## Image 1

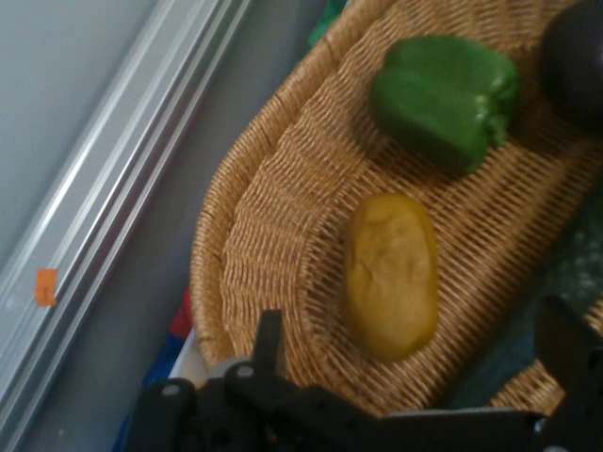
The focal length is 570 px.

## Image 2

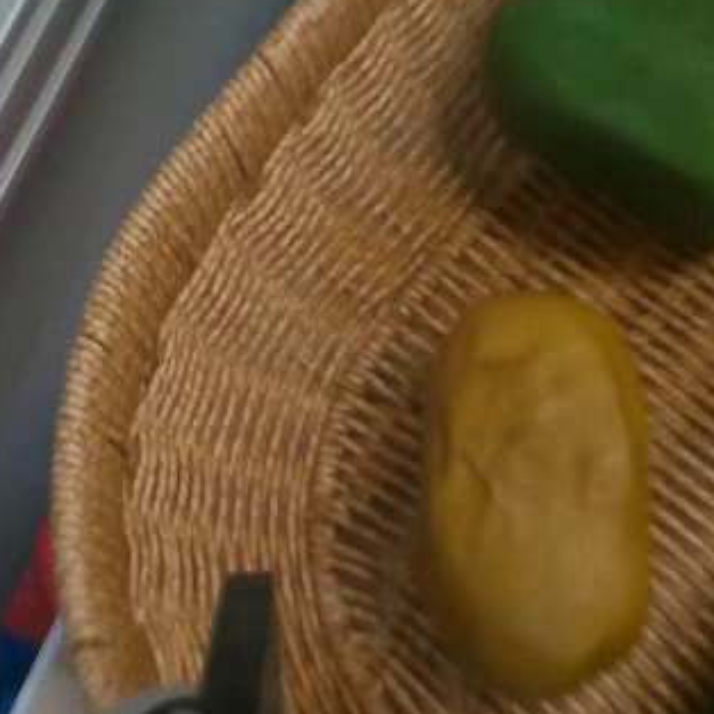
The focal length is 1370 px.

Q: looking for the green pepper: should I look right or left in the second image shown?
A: right
